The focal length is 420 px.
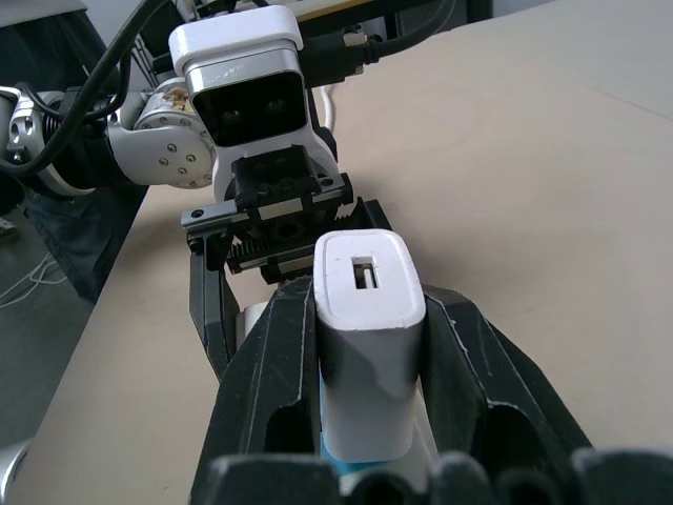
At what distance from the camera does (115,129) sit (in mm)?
252

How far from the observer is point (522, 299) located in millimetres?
190

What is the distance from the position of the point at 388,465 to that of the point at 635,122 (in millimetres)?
316

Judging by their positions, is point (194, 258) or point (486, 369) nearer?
point (486, 369)

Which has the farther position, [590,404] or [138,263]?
[138,263]

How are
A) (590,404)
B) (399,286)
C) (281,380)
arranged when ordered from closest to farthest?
(281,380), (399,286), (590,404)

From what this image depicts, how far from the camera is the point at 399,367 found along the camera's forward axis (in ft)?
0.272

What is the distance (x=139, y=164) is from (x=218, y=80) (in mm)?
152

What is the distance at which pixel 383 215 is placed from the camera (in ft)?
0.576

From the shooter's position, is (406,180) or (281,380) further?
(406,180)

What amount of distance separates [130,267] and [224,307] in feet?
0.613

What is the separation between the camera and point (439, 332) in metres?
0.077

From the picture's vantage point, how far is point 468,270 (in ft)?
0.686

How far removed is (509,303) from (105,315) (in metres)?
0.237

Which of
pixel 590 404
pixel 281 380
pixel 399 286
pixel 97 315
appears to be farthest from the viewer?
pixel 97 315

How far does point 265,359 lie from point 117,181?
10.23 inches

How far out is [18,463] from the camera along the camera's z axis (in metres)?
0.190

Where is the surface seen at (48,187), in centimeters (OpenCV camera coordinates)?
(-18.8, -4.3, 27.4)

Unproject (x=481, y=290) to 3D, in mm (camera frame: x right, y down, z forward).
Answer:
(72, 18, 198)

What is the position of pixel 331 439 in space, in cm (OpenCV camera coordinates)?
(0.0, 4.4, 9.7)

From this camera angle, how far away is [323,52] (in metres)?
0.154

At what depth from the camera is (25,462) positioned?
0.609ft

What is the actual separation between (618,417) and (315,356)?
0.416 ft
